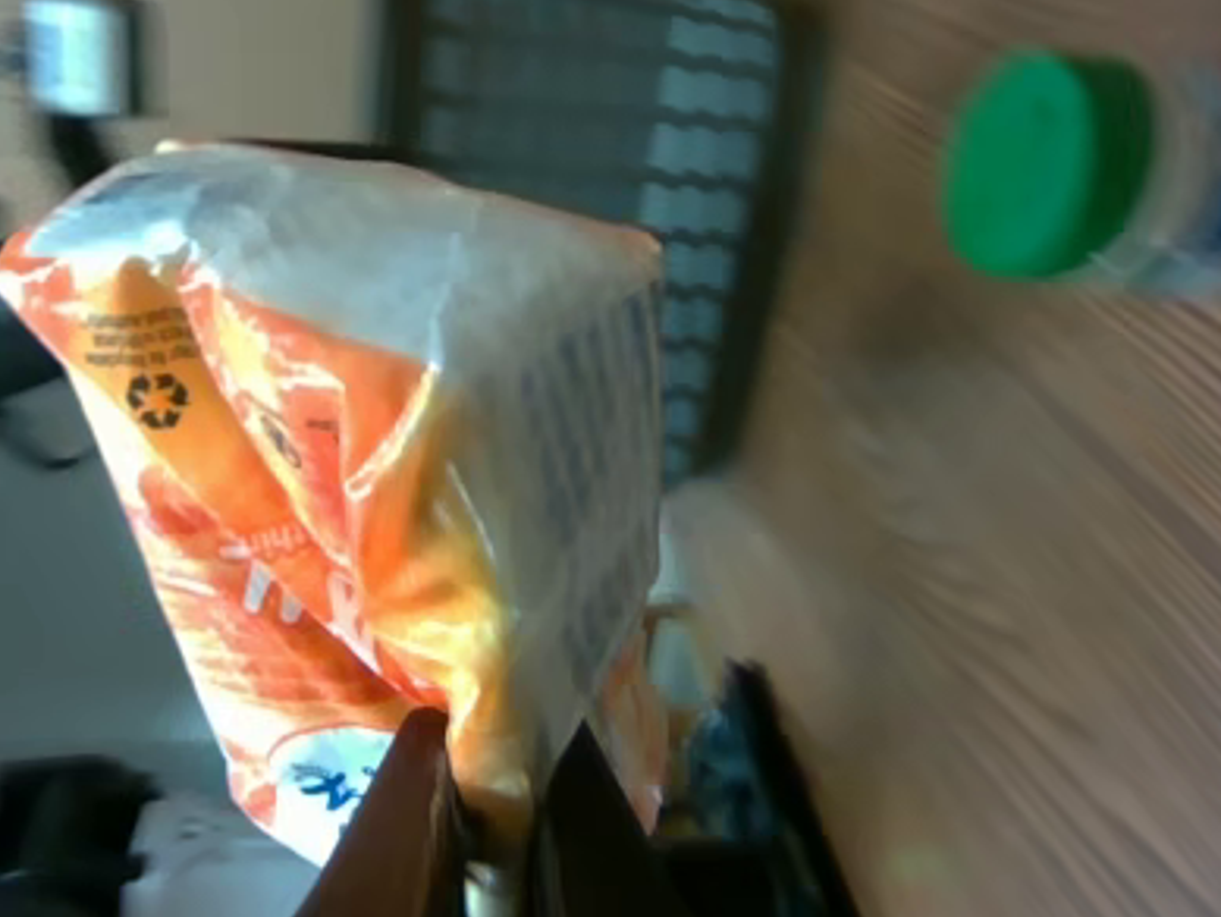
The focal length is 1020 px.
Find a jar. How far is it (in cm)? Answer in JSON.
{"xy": [1137, 177], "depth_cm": 26.4}
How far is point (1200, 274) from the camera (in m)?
0.284
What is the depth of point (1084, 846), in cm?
36.2
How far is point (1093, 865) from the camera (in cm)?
35.8
